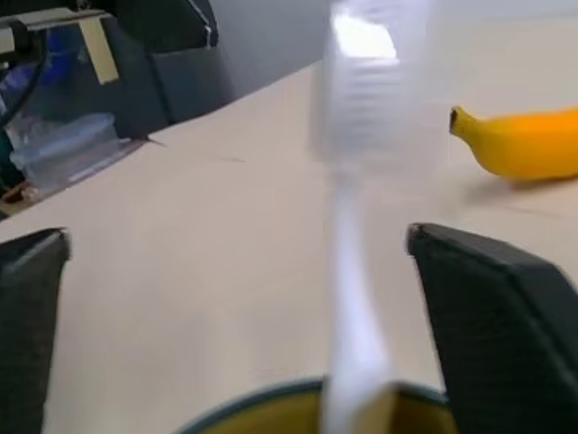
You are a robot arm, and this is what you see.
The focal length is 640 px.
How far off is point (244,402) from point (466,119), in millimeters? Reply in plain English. Taking depth into account, point (466,119) and point (244,402) are 255mm apart.
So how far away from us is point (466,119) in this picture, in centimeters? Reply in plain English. Relative to the camera, point (466,119) sits at a depth of 34.2cm.
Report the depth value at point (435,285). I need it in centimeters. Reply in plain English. The distance between the lens and point (435,285) is 9.7cm.
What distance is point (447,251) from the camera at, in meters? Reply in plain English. Looking through the camera, point (447,251) is about 0.093m away.
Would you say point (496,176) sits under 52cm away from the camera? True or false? true
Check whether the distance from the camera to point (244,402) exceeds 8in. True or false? false
